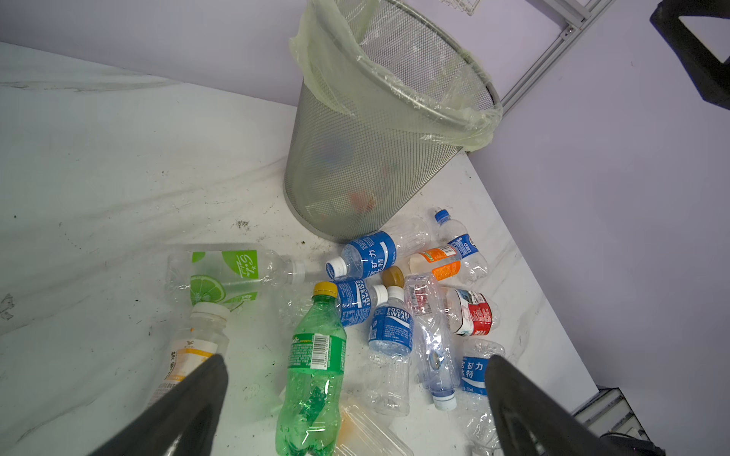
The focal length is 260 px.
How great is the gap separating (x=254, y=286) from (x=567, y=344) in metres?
0.696

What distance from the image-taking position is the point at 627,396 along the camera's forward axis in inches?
22.43

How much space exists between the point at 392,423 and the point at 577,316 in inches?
23.14

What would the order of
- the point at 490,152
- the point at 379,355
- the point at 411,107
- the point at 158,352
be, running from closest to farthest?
the point at 411,107
the point at 158,352
the point at 379,355
the point at 490,152

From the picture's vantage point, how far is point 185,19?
0.450 m

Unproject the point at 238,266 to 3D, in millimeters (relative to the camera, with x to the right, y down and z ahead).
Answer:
(-147, 49, 316)

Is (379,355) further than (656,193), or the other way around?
(656,193)

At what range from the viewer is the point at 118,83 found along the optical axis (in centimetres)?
44.1

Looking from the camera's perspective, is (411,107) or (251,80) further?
(251,80)

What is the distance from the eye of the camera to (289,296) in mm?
381

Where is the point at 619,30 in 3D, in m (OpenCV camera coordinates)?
(0.592, -0.409, 0.580)

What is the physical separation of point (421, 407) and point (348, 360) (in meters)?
0.132

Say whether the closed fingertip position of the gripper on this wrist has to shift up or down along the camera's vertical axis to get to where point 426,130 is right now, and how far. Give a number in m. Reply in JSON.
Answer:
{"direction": "up", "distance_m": 0.138}

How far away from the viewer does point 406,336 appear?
363 millimetres

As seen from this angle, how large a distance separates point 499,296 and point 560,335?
17.9 cm

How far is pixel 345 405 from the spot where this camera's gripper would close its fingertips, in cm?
30.5

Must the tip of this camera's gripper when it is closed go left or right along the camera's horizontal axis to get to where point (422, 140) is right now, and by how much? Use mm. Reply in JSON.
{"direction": "right", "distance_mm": 68}

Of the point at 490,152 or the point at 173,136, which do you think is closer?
the point at 173,136

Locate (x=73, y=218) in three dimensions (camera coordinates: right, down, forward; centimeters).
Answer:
(-35.7, -0.6, 32.1)

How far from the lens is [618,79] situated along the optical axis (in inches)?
22.84

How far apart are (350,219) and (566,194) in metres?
0.616

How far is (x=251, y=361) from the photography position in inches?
12.75

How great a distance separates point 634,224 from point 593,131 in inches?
8.73

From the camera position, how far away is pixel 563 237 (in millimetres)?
676

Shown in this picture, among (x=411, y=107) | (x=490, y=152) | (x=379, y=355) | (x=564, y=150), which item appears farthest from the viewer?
(x=490, y=152)

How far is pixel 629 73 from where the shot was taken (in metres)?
0.565

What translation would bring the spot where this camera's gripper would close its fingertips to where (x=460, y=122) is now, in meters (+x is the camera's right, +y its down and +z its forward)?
(0.100, -0.143, 0.157)
